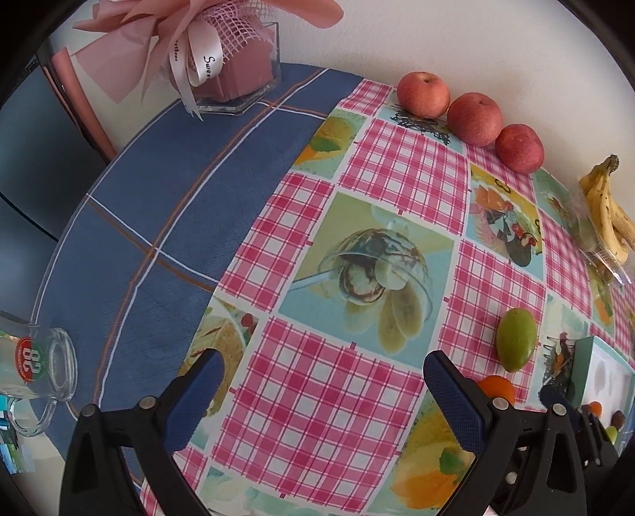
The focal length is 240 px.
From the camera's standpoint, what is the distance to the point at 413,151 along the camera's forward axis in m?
0.223

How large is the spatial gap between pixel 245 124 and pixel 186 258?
6.98 inches

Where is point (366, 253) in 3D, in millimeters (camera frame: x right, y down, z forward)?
(35, -20, 186)

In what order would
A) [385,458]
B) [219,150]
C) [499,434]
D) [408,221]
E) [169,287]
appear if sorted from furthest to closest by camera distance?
[219,150]
[408,221]
[169,287]
[385,458]
[499,434]

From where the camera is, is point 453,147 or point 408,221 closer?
point 408,221

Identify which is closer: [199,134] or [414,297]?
[414,297]

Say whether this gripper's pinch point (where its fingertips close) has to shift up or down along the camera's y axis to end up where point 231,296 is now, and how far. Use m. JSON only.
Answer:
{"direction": "up", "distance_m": 0.022}

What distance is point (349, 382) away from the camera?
0.512 ft

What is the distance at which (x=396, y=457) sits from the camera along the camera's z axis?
137 millimetres

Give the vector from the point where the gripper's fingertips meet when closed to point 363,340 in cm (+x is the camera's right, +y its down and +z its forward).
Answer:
(3.0, 0.8, 3.5)

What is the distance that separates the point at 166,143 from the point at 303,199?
8.49 inches

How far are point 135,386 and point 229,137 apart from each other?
27.0cm

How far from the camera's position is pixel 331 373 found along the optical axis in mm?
158

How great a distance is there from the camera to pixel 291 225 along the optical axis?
19.3cm

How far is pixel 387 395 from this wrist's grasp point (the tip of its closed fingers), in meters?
0.070

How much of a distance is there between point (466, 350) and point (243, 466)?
193 millimetres

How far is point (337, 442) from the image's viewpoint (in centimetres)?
14.2

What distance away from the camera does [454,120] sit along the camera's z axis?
0.230m

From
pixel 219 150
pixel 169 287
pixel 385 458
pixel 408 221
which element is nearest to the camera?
pixel 385 458

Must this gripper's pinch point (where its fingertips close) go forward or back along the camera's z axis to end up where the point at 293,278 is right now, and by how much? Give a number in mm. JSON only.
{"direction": "forward", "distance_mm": 48}

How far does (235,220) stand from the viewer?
194 mm

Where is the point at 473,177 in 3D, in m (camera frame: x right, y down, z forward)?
(0.170, -0.114, 0.217)

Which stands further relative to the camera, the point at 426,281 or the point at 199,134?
the point at 199,134

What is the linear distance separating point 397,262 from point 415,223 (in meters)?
0.043

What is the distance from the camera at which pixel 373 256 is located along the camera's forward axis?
0.610ft

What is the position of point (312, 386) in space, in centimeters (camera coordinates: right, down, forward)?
(-0.6, 7.3, 15.5)

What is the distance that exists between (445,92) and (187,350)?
39.3 cm
